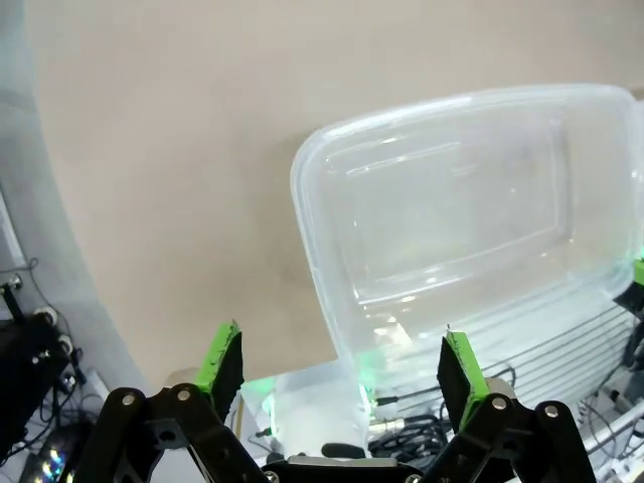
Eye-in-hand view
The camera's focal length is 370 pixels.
* **far object the point at 474,312 vs the basket at 302,192:** The point at 474,312.
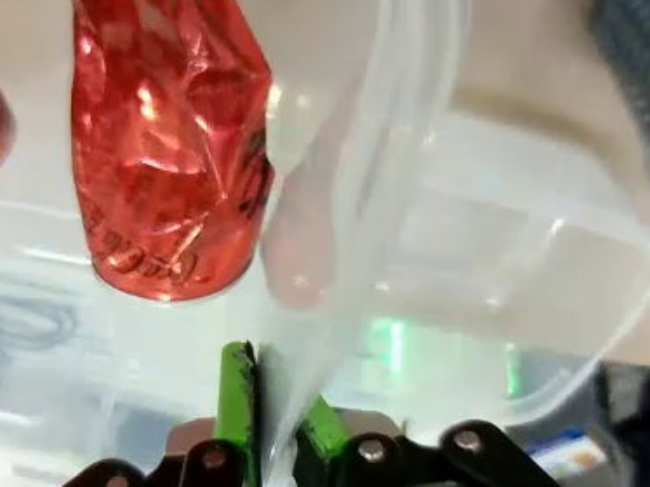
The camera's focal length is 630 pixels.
* **far object the point at 530,183 vs the point at 548,421:** The point at 548,421.
